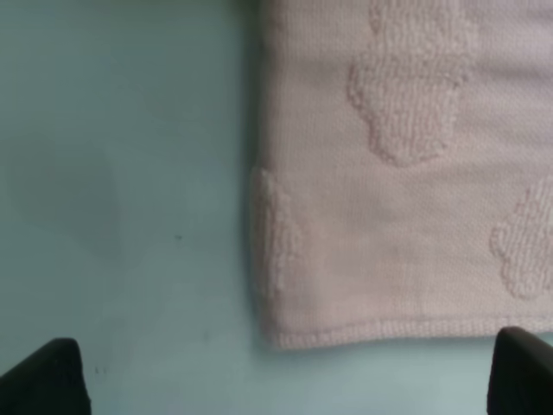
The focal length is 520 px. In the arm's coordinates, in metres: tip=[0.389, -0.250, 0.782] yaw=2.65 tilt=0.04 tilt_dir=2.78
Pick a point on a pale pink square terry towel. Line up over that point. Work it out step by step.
Pale pink square terry towel: pixel (402, 175)
Going straight down, the gripper lands at: (279, 274)
Gap right in the picture ≈ 0.035 m
Gap up in the picture ≈ 0.026 m
Picture right, in the arm's axes = (cos(yaw), sin(yaw)) = (cos(2.65), sin(2.65)) = (-0.882, 0.472)
Picture up, in the arm's axes = (-sin(yaw), cos(yaw)) = (-0.472, -0.882)
Move = gap right × picture right + gap up × picture up = 0.035 × (-0.882, 0.472) + 0.026 × (-0.472, -0.882) = (-0.043, -0.006) m
Target = tip + move = (0.389, -0.250) + (-0.043, -0.006) = (0.346, -0.256) m
Length of the move = √((-0.043)² + (-0.006)²) = 0.043 m
Lined up before moving (within 0.02 m)? 0.043 ≥ 0.02, so no
